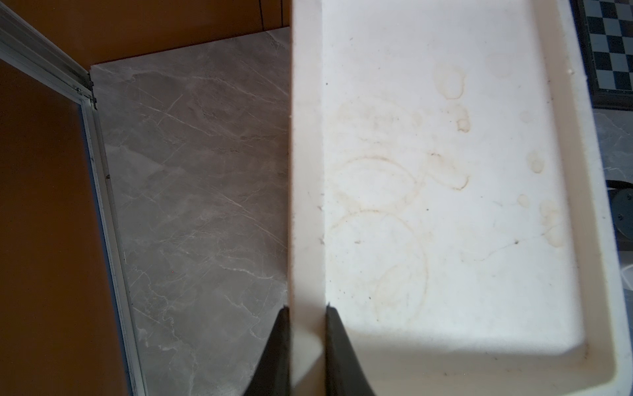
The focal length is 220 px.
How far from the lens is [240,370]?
1.089 feet

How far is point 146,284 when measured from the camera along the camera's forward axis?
0.338 m

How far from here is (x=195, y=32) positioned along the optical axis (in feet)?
1.261

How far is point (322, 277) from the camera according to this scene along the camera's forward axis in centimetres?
8.1

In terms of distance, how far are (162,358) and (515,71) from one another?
496mm

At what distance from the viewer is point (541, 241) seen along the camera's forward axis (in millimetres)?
124

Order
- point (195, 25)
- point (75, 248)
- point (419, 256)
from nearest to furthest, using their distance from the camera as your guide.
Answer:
point (419, 256) < point (75, 248) < point (195, 25)

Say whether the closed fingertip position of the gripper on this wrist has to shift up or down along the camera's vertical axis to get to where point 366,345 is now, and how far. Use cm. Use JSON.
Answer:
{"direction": "down", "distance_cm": 2.1}

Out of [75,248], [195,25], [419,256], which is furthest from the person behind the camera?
[195,25]

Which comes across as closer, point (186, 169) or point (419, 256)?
point (419, 256)

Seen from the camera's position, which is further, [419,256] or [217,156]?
[217,156]

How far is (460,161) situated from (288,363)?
12.7 cm

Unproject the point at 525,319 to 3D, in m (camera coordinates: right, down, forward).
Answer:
(0.114, 0.063, 0.118)

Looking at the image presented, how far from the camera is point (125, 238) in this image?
13.60 inches

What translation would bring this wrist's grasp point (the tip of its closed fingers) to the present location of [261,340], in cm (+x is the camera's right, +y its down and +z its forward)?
(-7.7, 15.9, 24.4)

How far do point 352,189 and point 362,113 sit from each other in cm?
4.2

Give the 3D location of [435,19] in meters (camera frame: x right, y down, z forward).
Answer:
(0.076, -0.101, 0.136)

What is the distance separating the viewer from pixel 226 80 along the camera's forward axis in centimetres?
39.1

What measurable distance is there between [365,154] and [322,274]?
0.068 metres

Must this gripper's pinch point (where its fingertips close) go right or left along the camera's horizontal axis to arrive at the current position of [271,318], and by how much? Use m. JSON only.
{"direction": "left", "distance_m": 0.063}

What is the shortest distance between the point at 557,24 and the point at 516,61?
0.028 m

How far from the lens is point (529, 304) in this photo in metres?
0.119

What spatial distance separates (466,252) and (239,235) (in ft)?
1.021

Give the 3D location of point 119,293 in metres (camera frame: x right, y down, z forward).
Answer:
(-0.295, 0.143, 0.339)

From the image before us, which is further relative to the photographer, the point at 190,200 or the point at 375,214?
the point at 190,200

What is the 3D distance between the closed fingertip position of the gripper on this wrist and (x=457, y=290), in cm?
8.1

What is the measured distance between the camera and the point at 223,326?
338mm
